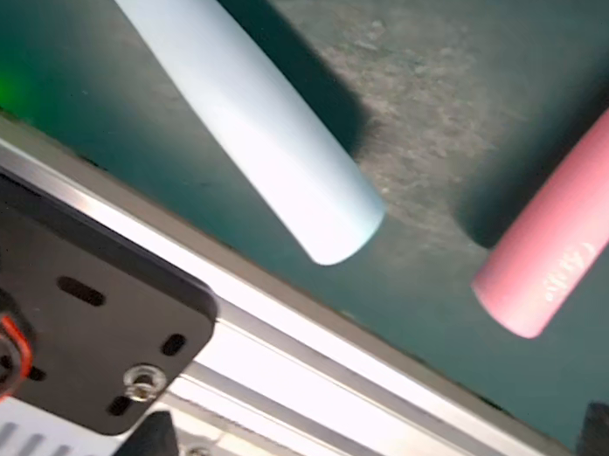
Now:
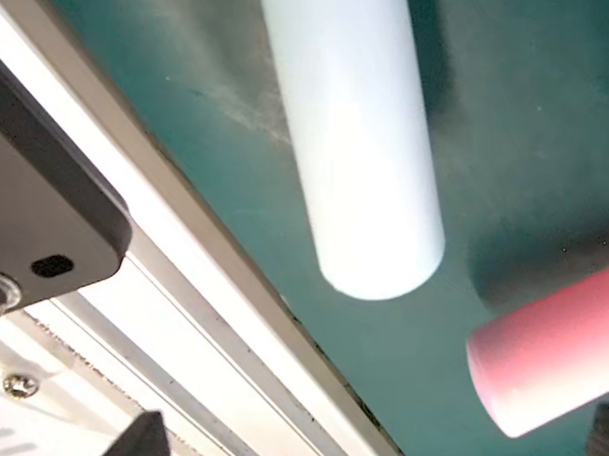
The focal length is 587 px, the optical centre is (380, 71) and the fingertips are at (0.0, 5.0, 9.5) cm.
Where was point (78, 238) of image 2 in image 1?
[182, 318]
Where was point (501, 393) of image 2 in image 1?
[506, 306]
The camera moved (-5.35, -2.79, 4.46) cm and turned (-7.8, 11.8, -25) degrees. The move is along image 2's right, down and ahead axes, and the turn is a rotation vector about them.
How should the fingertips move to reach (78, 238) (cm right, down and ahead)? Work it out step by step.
Same point in image 1: (182, 318)
Lens distortion: small, but non-square pixels can throw off triangulation
Depth by eye ≈ 13.5 cm
Right of the camera ≈ -6.9 cm
Down from the camera ≈ 3.6 cm
Offset = (right, down, depth) - fingertips = (-6.9, 3.6, 13.5) - (0.0, 5.0, 9.5) = (-6.9, -1.4, 4.0) cm
Would closing now pinch that exact spot? no
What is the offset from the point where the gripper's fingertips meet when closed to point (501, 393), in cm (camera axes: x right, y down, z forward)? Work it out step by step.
Same point in image 1: (506, 306)
Lens distortion: small
Without the rotation = (506, 306) rotated by (7.8, -11.8, 25) degrees = (296, 222)
Parallax in x = 296 - 501 = -205 px
Pixels from centre = 296 - 380 = -84 px
Depth = (focal length * move right - pixels from centre * move ahead) / parallax = (587 * (-5.35) - (-84) * 4.46) / (-205) = (-3140.45 - (-374.64)) / (-205) = -2765.81 / (-205) = 13.5 cm
Right of the camera ≈ 2.8 cm
Down from the camera ≈ 6.9 cm
Offset = (right, down, depth) - fingertips = (2.8, 6.9, 13.5) - (0.0, 5.0, 9.5) = (2.8, 1.9, 4.0) cm
Would closing now pinch that exact spot? no
